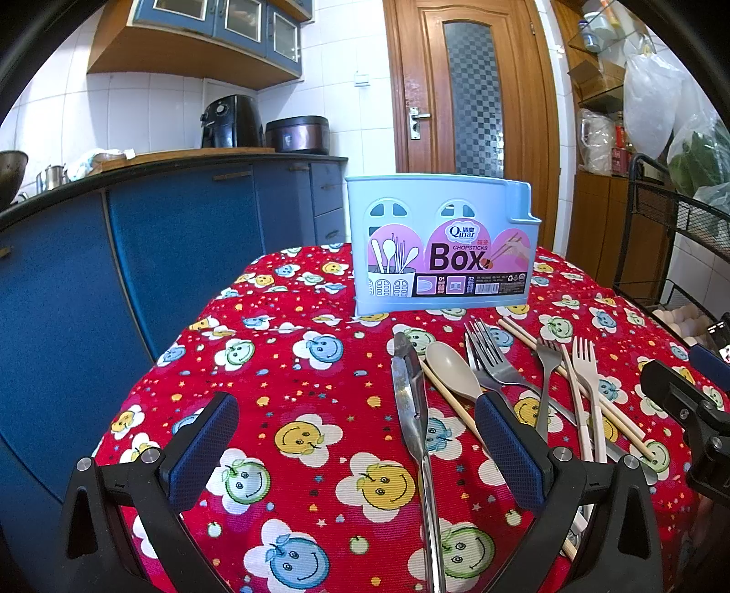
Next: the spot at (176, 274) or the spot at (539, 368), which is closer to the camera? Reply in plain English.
From the camera's viewpoint, the closer of the spot at (176, 274) and the spot at (539, 368) is the spot at (539, 368).

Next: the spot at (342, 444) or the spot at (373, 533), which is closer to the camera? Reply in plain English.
From the camera's viewpoint, the closer of the spot at (342, 444) and the spot at (373, 533) is the spot at (373, 533).

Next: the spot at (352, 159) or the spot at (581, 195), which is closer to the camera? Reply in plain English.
From the camera's viewpoint, the closer of the spot at (352, 159) and the spot at (581, 195) is the spot at (581, 195).

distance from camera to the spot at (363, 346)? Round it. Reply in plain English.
In camera coordinates, the spot at (363, 346) has a depth of 0.22 m.

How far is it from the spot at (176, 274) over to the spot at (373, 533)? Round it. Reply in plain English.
The spot at (176, 274) and the spot at (373, 533) are 0.60 m apart.

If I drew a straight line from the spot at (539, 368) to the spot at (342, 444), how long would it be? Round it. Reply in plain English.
Straight-line distance, the spot at (539, 368) to the spot at (342, 444): 0.16 m.

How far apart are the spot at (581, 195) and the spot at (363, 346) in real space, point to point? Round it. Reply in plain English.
The actual distance between the spot at (581, 195) and the spot at (363, 346) is close to 1.33 m.

